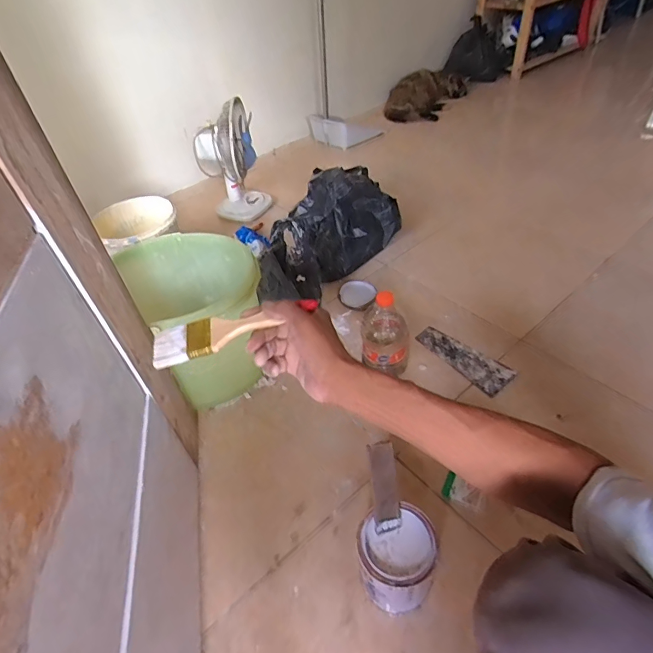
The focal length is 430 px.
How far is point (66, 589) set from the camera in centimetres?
33.6

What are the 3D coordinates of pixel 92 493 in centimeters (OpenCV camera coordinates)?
(-21.7, 15.5, 40.0)

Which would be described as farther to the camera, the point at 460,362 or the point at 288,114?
the point at 288,114

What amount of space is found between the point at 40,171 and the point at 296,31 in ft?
5.080

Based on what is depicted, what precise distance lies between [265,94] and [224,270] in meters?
1.165

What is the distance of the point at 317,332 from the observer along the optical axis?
0.428 metres

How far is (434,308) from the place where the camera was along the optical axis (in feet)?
3.377

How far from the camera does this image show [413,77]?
2108mm

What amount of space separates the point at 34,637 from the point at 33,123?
1.496ft

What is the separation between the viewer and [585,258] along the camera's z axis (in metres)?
1.145

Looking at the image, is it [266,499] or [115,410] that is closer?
[115,410]

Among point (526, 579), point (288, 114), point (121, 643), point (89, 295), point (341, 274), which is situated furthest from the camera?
point (288, 114)

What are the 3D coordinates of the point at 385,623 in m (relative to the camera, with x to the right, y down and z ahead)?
(0.082, 0.410, 0.594)

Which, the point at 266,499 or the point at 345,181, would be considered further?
the point at 345,181

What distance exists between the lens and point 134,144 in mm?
1623

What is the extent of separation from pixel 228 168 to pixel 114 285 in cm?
86.2

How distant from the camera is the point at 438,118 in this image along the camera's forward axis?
198.0 cm

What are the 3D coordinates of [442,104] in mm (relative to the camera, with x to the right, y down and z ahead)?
(562, -1076, 2086)

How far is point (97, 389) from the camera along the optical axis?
0.460 meters

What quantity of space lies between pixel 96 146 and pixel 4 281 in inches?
60.43

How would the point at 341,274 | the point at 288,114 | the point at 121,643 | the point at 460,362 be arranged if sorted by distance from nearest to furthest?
the point at 121,643 → the point at 460,362 → the point at 341,274 → the point at 288,114

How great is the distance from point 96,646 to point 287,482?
0.409 metres

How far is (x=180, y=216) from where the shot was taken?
1509mm
